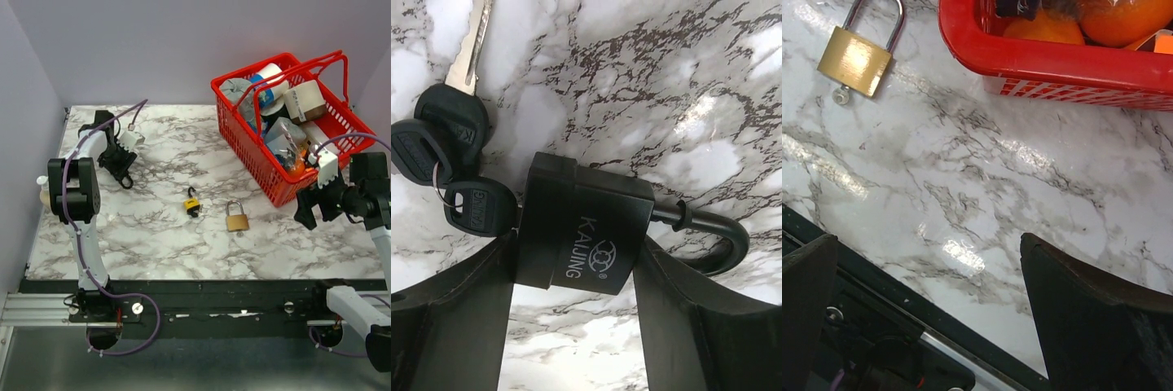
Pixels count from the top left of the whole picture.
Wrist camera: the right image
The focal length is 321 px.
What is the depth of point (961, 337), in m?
0.390
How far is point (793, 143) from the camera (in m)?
0.363
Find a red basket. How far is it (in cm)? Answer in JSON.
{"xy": [1069, 65], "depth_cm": 11.7}
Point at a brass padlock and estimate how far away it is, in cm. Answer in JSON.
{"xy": [859, 59], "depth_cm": 33.2}
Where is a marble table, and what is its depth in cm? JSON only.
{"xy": [1003, 187], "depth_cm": 35.9}
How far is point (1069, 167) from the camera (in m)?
0.352
